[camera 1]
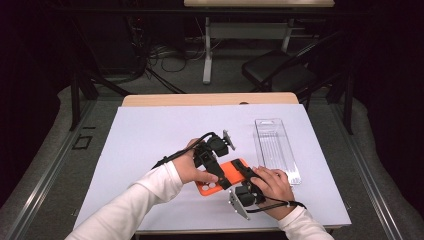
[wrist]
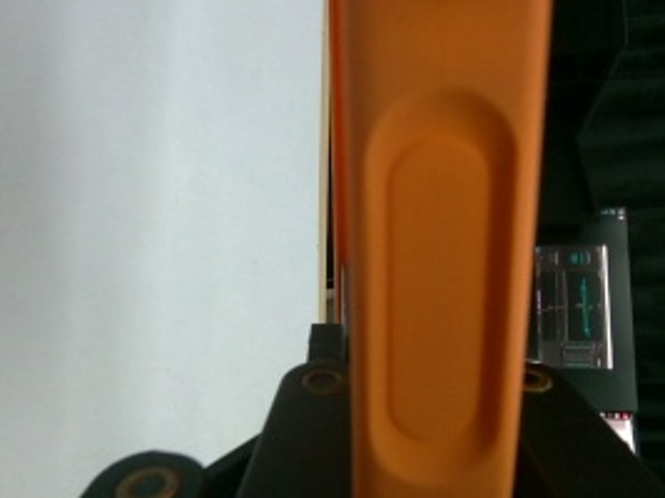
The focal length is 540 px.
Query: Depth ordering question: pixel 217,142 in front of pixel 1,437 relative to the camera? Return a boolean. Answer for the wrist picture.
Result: False
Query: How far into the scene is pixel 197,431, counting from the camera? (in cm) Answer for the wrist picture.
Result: 27.1 cm
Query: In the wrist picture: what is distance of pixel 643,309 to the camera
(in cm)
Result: 184.2 cm
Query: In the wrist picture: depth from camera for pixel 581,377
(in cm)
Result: 154.5 cm
